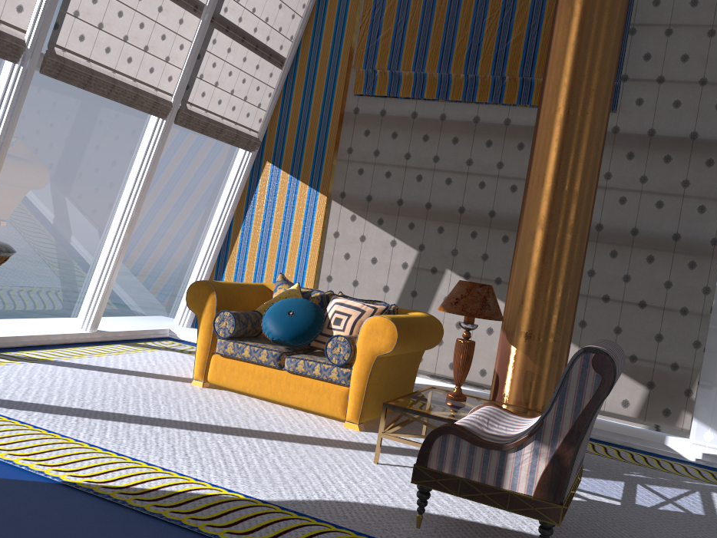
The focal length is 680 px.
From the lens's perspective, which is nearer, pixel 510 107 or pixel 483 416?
pixel 483 416

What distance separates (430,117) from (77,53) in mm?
3291

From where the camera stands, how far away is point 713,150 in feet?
19.1

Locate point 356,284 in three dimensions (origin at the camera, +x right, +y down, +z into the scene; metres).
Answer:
(-0.02, 0.16, 7.14)

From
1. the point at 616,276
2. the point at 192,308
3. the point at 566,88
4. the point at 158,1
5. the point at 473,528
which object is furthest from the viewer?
the point at 616,276

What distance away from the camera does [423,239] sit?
22.5ft

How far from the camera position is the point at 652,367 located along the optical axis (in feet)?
19.4

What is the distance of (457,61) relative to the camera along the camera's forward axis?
6643 mm

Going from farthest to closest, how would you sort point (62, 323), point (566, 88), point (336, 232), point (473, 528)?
point (62, 323)
point (336, 232)
point (566, 88)
point (473, 528)

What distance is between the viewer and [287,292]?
548 cm

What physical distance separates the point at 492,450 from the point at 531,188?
2.32m

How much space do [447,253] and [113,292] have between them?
2609 cm

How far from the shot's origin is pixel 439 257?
6.78 m

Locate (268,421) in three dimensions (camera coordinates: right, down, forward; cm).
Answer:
(-60, 103, 459)

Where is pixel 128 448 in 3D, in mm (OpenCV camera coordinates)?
(-1209, 947, 3627)

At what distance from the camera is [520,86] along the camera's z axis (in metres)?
6.47

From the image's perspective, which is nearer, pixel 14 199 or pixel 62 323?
pixel 62 323

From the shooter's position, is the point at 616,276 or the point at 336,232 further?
the point at 336,232

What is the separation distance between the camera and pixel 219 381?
5.25 metres

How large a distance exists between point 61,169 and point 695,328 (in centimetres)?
2637

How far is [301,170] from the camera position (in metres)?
7.44

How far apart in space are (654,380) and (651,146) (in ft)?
6.83

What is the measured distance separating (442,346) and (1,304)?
2493cm
